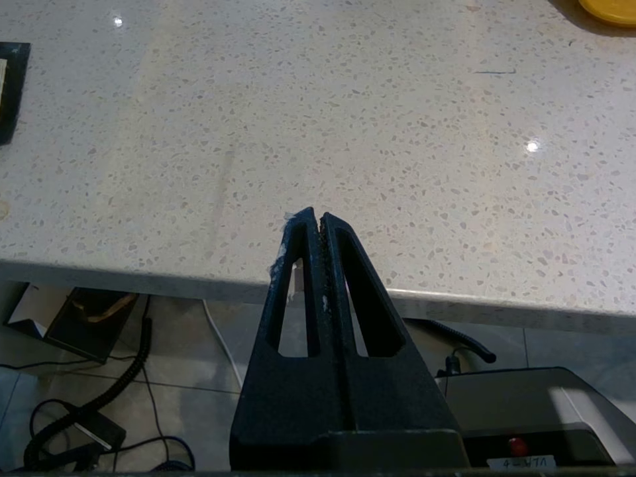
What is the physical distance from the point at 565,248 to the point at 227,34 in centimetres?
24.8

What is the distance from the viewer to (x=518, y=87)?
276mm

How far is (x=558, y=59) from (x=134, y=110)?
0.273m

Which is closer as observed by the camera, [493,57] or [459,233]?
[459,233]

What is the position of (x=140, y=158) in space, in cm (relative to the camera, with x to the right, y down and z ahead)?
(-10.8, -4.8, 24.7)

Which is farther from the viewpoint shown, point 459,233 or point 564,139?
point 564,139

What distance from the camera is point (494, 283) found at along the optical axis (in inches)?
8.71

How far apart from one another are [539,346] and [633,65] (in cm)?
92.5

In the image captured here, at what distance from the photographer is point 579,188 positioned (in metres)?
0.246

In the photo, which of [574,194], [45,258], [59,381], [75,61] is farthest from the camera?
[59,381]

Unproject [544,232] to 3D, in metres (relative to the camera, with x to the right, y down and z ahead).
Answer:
(0.117, -0.003, 0.234)

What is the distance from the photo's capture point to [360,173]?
0.246m

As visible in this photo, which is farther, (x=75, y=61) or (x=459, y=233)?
(x=75, y=61)

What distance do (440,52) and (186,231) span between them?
7.93 inches

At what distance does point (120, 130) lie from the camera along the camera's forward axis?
25.5 centimetres

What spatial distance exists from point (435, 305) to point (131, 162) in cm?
19.0

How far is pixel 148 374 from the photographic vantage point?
3.278 ft

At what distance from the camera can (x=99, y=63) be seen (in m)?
0.279

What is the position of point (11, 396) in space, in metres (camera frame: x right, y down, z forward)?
(-0.749, 0.387, 0.960)

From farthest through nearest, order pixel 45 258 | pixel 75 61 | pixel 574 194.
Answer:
pixel 75 61 → pixel 574 194 → pixel 45 258

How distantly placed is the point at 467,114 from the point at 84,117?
0.783 ft

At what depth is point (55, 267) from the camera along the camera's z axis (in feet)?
0.720

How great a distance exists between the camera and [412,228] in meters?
0.233
